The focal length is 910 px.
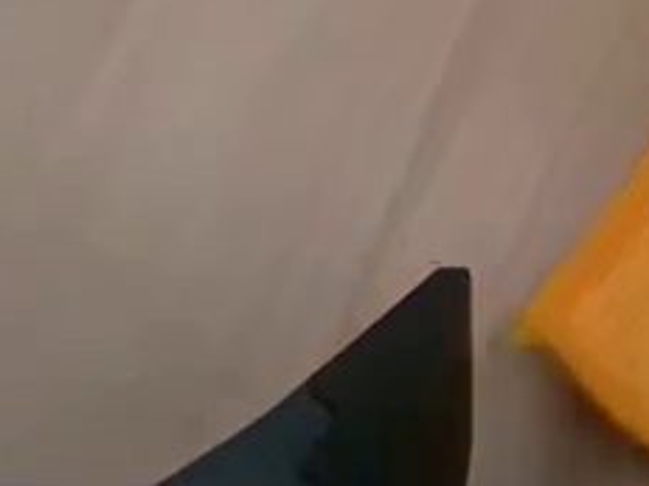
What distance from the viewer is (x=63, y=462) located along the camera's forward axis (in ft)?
0.406

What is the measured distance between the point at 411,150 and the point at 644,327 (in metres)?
0.041

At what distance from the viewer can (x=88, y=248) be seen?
13.0cm

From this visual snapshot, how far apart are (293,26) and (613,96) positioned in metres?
0.049

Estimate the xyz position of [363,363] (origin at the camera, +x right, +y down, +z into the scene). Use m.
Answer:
(0.004, 0.011, 0.088)

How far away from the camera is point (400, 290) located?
127mm

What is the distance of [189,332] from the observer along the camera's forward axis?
4.99 inches

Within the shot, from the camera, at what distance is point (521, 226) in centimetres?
12.8

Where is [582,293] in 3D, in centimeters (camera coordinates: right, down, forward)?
(3.5, 0.7, 12.1)

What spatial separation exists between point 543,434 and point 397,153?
44mm

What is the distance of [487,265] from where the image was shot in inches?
4.99

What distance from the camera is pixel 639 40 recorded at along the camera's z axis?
0.134 meters

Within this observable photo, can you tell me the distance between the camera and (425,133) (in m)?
0.132

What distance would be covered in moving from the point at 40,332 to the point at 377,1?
0.214 feet

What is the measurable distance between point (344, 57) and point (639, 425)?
0.066m

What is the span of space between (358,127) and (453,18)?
0.023 metres

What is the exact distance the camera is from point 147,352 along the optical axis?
0.415 feet

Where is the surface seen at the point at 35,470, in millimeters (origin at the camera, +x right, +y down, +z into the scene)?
(-35, 28, 124)
